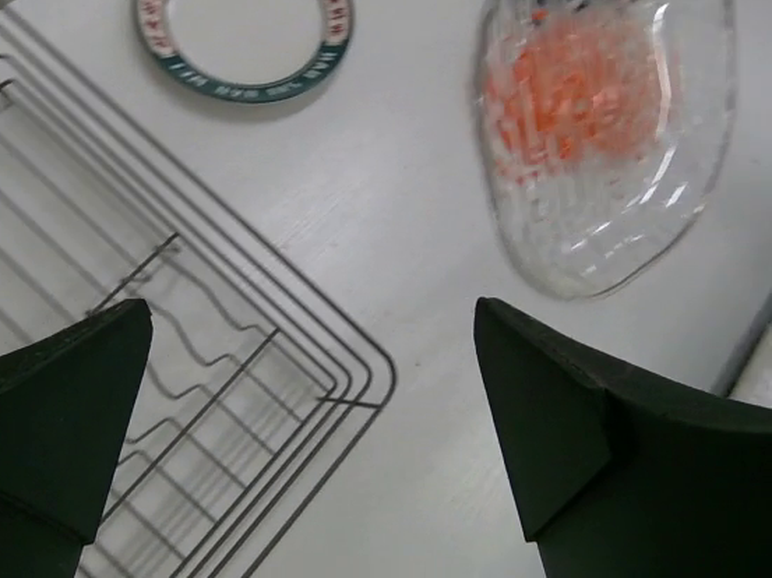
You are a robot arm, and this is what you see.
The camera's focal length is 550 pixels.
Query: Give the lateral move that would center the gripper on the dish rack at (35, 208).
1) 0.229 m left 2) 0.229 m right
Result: 1)
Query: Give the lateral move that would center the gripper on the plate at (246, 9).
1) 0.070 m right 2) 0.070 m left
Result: 2)
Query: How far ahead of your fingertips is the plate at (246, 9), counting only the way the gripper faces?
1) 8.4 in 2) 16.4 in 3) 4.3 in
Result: 2)
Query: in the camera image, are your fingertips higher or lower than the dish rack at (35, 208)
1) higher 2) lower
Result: 2)
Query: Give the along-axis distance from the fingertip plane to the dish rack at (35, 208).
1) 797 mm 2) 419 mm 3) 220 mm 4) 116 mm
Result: 3)
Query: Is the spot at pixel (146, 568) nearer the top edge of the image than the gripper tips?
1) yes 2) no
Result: 2)
